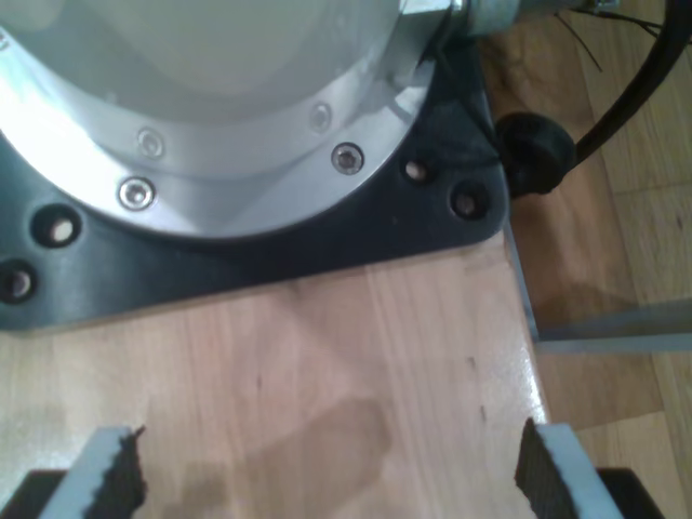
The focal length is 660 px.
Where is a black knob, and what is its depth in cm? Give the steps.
Location: (533, 151)
Edge pixels: (530, 112), (547, 192)
Apparent size = √((547 − 530)² + (192 − 112)²) = 82 px
Physical size ≈ 2.5 cm
Distance = focal length × physical size ÷ apparent size = 660 × 2.5 ÷ 82 = 20.1 cm
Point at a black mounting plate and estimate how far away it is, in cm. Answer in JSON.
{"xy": [423, 216], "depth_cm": 18.8}
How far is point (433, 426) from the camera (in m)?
0.18
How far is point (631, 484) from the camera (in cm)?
11.6
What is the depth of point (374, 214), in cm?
17.2
